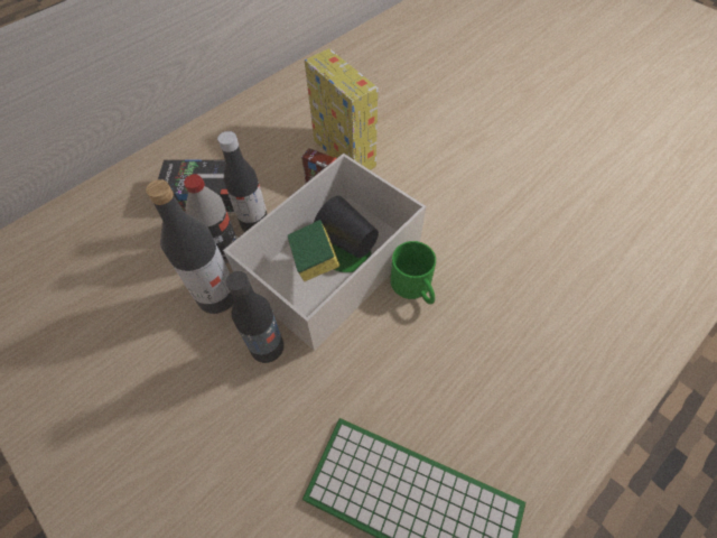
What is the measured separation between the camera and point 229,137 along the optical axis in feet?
2.577

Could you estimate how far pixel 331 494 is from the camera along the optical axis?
0.693 metres

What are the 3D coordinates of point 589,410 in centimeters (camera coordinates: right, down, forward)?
(37.6, 23.0, 76.9)

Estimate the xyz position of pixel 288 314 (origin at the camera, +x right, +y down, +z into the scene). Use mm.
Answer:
(-116, 75, 783)

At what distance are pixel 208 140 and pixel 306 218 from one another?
0.362m

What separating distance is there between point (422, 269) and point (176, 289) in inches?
18.56

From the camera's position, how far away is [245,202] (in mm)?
880

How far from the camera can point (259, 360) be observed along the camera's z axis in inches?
31.97

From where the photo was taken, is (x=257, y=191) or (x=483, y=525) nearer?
(x=483, y=525)

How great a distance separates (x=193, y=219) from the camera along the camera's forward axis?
710mm

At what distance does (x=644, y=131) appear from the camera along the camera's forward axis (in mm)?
1107

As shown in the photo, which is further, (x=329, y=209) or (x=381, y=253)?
(x=329, y=209)

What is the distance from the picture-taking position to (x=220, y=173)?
972 millimetres

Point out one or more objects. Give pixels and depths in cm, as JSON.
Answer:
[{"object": "sponge", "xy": [312, 251], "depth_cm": 81.5}, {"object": "box", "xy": [342, 108], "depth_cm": 90.7}, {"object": "keyboard", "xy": [406, 492], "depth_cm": 69.4}, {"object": "bottle", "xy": [254, 319], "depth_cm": 69.4}]

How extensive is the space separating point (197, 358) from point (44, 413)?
10.02 inches

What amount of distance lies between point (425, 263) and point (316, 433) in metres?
0.361

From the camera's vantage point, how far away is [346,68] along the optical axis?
911 mm

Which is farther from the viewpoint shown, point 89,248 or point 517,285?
point 89,248
